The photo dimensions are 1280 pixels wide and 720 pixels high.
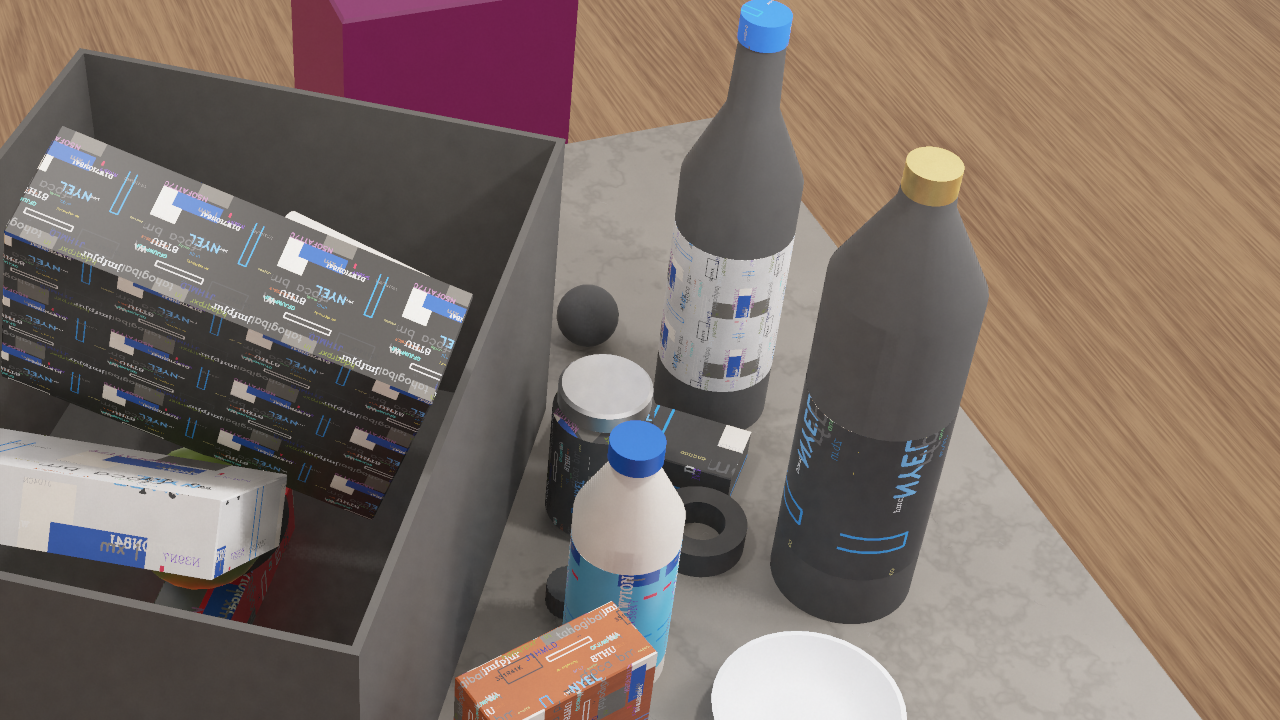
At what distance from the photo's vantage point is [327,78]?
2.381 metres

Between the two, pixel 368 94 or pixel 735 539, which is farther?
pixel 368 94

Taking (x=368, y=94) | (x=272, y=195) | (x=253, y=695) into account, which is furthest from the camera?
(x=368, y=94)

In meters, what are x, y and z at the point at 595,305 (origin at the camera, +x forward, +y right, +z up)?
(1.284, -0.030, 0.037)

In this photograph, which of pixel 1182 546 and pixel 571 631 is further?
pixel 1182 546

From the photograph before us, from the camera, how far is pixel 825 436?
41.74 inches

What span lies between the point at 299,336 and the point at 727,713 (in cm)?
35.2

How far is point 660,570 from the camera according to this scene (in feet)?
3.362

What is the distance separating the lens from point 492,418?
105.0 centimetres

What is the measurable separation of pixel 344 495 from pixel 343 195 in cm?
24.3

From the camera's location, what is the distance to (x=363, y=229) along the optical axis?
118.5 centimetres

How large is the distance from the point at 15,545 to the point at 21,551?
0.241 m

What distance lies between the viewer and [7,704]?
896mm

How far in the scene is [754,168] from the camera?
1.124 meters

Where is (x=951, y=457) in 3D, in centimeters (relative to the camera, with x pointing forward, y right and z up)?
(126.1, 20.7, -6.5)

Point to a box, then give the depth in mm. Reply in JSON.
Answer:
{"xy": [220, 323], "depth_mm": 874}

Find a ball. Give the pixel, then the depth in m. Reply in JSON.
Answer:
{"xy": [587, 315], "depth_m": 1.282}

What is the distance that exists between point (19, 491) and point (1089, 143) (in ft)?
8.043

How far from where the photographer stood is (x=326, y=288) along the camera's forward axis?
0.891 metres
